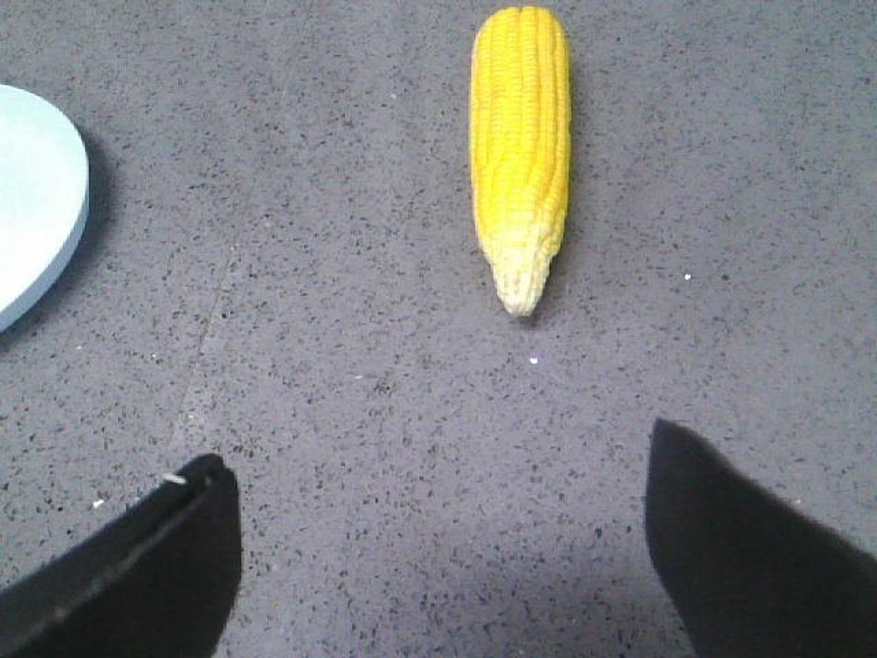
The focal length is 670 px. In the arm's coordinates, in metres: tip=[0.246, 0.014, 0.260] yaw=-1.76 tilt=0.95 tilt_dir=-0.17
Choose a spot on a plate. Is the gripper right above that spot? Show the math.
Plate: at (44, 161)
Spot straight below the gripper: (465, 640)
Offset right in the image ~ -0.214 m
Offset up in the image ~ 0.233 m
Image right, in the arm's axes = (cos(yaw), sin(yaw)) = (cos(-1.76), sin(-1.76)) = (-0.188, -0.982)
Image up, in the arm's axes = (-sin(yaw), cos(yaw)) = (0.982, -0.188)
Move = offset right * image right + offset up * image up = -0.214 * (-0.188, -0.982) + 0.233 * (0.982, -0.188) = (0.269, 0.166) m
Goal = tip + move = (0.246, 0.014) + (0.269, 0.166) = (0.515, 0.180) m
Length of the move = sqrt(0.269**2 + 0.166**2) = 0.316 m
Lined up (within 0.02 m)? 0.316 >= 0.02, so no
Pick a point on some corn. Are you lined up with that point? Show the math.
Corn: at (518, 102)
Spot straight below the gripper: (465, 640)
Offset right in the image ~ 0.035 m
Offset up in the image ~ 0.223 m
Image right, in the arm's axes = (cos(yaw), sin(yaw)) = (cos(-1.76), sin(-1.76)) = (-0.188, -0.982)
Image up, in the arm's axes = (-sin(yaw), cos(yaw)) = (0.982, -0.188)
Move = offset right * image right + offset up * image up = 0.035 * (-0.188, -0.982) + 0.223 * (0.982, -0.188) = (0.212, -0.076) m
Goal = tip + move = (0.246, 0.014) + (0.212, -0.076) = (0.458, -0.062) m
Length of the move = sqrt(0.212**2 + (-0.076)**2) = 0.225 m
Lined up (within 0.02 m)? 0.225 >= 0.02, so no
